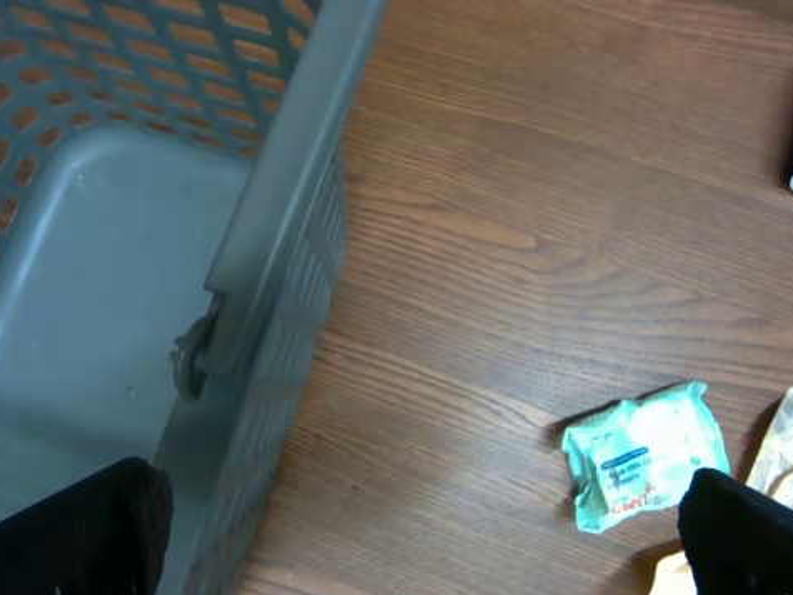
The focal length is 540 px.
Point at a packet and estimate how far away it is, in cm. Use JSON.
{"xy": [638, 447], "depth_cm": 36.6}
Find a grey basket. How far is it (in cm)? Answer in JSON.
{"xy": [90, 117], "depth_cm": 38.4}
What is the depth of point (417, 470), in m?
0.388
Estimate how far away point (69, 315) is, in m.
0.383
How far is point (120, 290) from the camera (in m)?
0.387
